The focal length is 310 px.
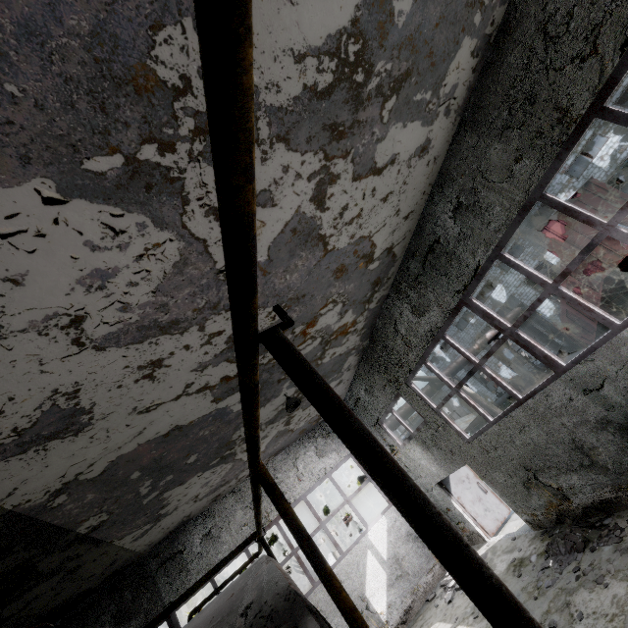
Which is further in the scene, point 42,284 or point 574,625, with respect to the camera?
point 574,625

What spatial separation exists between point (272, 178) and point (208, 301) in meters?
2.02

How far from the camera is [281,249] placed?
199 inches

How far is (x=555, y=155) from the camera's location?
5.04m

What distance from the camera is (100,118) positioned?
8.48ft

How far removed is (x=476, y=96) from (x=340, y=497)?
1893cm

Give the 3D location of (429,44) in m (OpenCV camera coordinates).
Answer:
(1.57, -3.67, 4.28)

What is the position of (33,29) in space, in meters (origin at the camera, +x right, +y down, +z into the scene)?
(-1.86, -1.88, 2.08)

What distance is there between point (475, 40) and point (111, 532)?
41.1ft

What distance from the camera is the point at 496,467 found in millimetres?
8820

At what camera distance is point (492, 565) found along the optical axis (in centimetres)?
902

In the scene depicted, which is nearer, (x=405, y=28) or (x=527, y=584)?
(x=405, y=28)

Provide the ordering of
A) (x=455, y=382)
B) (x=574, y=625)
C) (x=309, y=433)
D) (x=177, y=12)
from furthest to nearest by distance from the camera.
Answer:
(x=455, y=382), (x=309, y=433), (x=574, y=625), (x=177, y=12)

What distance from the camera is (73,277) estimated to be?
3.26 meters

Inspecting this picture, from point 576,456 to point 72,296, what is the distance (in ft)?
31.5

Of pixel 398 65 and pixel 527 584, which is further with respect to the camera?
pixel 527 584

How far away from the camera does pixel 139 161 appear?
2969 mm

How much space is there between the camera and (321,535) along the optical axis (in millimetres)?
15219

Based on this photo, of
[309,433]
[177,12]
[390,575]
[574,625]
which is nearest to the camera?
[177,12]

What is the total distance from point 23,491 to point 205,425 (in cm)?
315

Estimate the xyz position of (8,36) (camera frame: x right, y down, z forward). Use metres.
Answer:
(-1.98, -1.79, 2.03)

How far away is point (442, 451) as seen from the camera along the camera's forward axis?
10.4 m

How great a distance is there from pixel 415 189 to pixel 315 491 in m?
15.1
